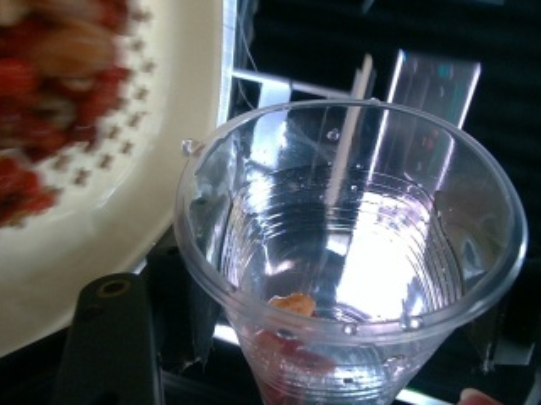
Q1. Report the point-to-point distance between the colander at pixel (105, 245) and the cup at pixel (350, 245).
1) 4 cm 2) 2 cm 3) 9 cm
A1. 3

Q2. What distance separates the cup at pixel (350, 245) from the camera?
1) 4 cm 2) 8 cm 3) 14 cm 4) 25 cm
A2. 3

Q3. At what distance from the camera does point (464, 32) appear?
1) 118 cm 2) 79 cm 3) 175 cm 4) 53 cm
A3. 3

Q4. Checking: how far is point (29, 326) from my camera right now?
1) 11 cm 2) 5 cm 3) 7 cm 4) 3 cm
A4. 1

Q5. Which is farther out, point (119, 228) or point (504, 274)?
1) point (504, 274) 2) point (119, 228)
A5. 2

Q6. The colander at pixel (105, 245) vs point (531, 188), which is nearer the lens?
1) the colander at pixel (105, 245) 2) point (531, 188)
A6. 1

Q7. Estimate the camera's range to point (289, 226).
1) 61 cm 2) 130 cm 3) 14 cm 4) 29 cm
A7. 3

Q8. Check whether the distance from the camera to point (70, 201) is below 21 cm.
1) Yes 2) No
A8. 1

